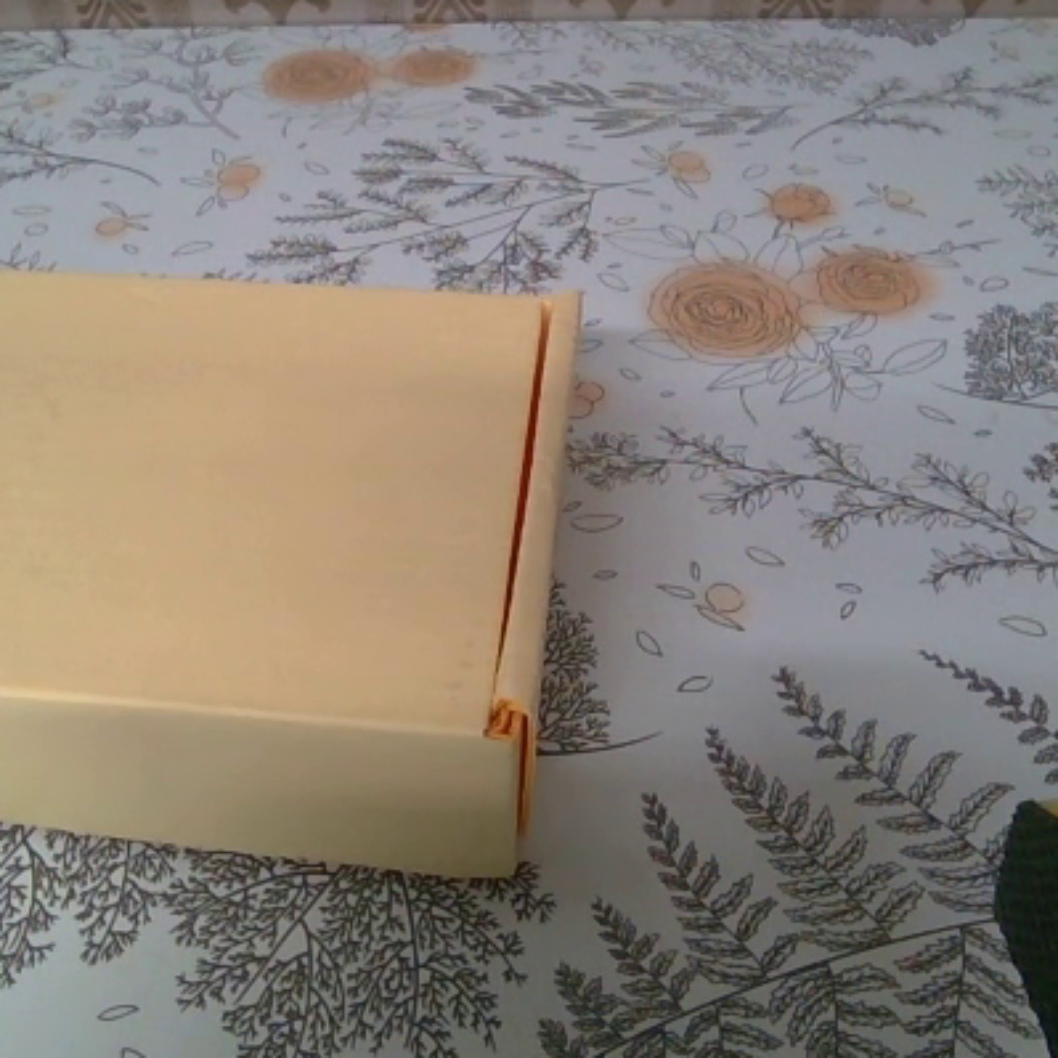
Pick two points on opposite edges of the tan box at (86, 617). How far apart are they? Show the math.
Physical size ≈ 10.9 cm
Opposite edges: (66, 825), (121, 279)
Apparent size = √((121 - 66)² + (825 - 279)²) = 549 px
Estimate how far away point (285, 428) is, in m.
0.19
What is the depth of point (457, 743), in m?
0.15
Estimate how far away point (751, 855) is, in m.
0.18
